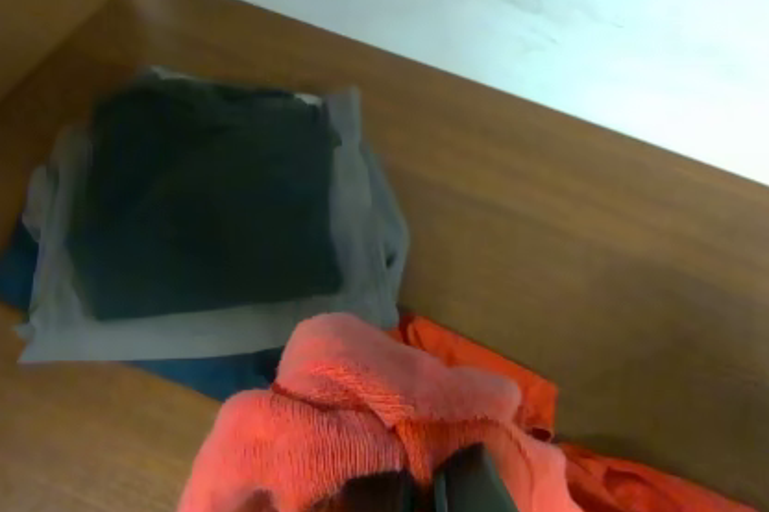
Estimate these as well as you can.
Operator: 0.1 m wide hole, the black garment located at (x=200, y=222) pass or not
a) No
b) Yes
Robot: a) No
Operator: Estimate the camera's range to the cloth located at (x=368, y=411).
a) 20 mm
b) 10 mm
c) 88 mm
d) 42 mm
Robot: c) 88 mm
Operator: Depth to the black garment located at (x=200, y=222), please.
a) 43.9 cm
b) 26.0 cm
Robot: a) 43.9 cm
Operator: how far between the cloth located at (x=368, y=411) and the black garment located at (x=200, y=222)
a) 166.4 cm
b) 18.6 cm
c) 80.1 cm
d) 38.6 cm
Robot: d) 38.6 cm
